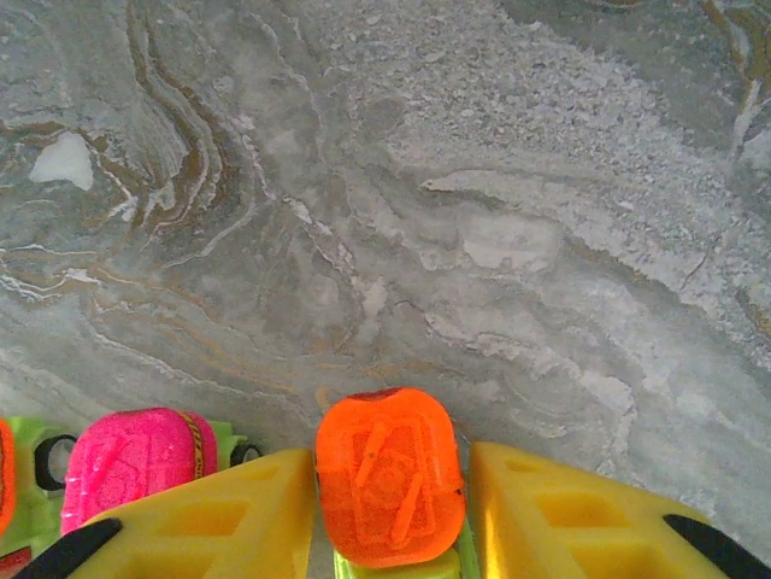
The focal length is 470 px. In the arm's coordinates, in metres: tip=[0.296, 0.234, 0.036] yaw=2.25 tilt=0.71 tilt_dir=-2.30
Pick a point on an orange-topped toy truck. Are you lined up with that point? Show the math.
Orange-topped toy truck: pixel (388, 483)
Where the gripper would land if lowered vertically: (392, 468)
Gap right in the image ≈ 0.001 m
Gap up in the image ≈ 0.000 m
Image right, in the arm's axes = (cos(yaw), sin(yaw)) = (cos(2.25), sin(2.25)) = (-0.628, 0.778)
Image up, in the arm's axes = (-sin(yaw), cos(yaw)) = (-0.778, -0.628)
Move = gap right · image right + gap up · image up = 0.001 · (-0.628, 0.778) + 0.000 · (-0.778, -0.628) = (-0.001, 0.001) m
Target = tip + move = (0.296, 0.234) + (-0.001, 0.001) = (0.295, 0.235) m
Distance to move = √((-0.001)² + 0.001²) = 0.001 m
Lined up (within 0.02 m)? 0.001 < 0.02, so yes
